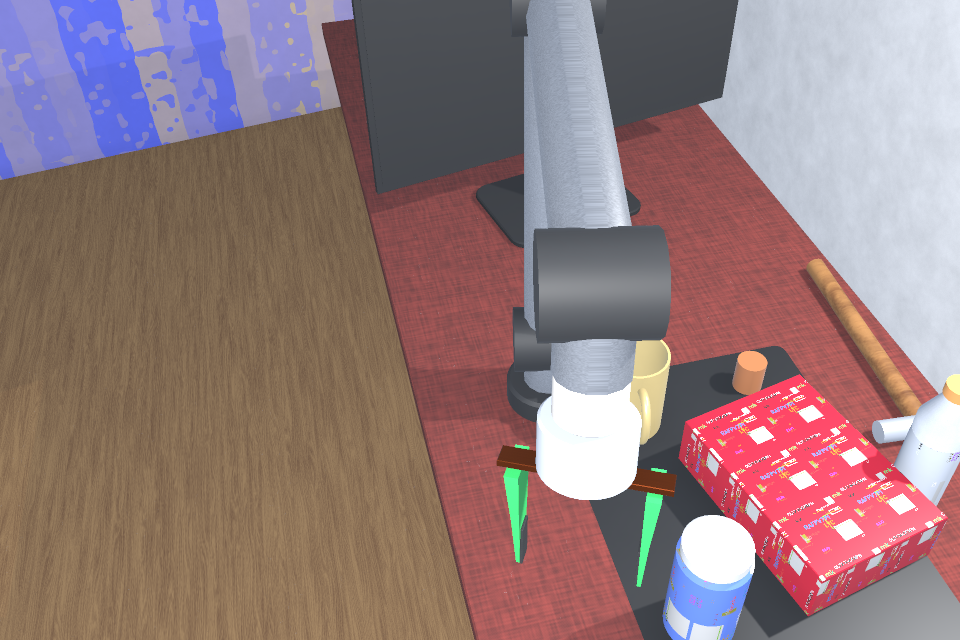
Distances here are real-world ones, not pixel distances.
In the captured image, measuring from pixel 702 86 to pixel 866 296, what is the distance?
53.4cm

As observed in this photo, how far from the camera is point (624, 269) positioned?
1.866ft

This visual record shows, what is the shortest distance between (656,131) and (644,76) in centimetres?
24.4

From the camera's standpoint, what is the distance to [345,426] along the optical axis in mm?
2116

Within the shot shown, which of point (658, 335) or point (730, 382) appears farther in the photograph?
point (730, 382)

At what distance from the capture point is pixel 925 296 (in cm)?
148.6

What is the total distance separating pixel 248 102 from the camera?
10.041ft

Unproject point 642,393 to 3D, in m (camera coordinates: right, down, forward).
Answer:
(0.178, 0.081, 1.004)

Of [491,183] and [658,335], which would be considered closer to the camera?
[658,335]

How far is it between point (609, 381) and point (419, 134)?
0.711 m

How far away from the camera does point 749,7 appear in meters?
1.877

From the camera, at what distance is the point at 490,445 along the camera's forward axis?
1.079 meters

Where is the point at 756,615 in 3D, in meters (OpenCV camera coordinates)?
(0.275, 0.294, 0.910)

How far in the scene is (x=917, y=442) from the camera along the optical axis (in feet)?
3.078

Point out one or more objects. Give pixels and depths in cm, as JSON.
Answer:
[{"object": "box", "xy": [809, 492], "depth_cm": 93.7}, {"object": "monitor", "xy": [474, 83], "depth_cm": 122.7}]

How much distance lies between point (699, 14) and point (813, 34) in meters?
0.461

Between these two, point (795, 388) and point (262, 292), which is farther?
point (262, 292)

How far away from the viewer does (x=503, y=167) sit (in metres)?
1.510
